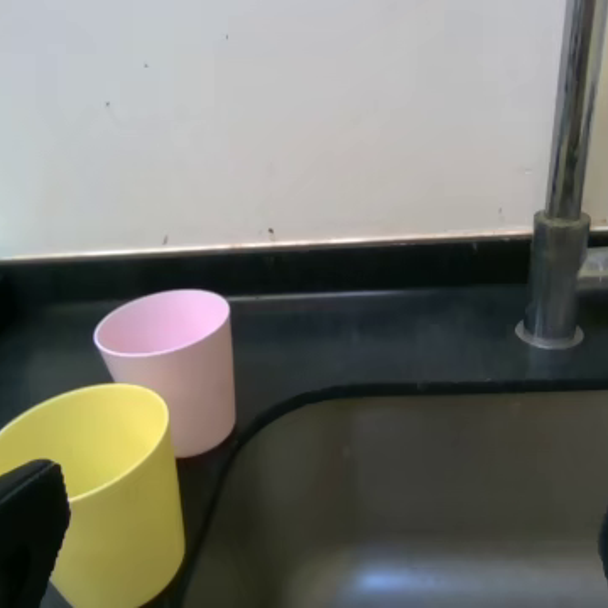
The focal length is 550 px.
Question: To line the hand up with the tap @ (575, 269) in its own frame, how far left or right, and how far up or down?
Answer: right by 6.4 inches / down by 3.2 inches

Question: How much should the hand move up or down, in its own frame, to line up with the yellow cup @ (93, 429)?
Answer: down by 4.0 inches

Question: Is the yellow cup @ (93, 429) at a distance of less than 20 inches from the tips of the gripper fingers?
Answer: yep

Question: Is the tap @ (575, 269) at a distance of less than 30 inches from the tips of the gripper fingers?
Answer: yep

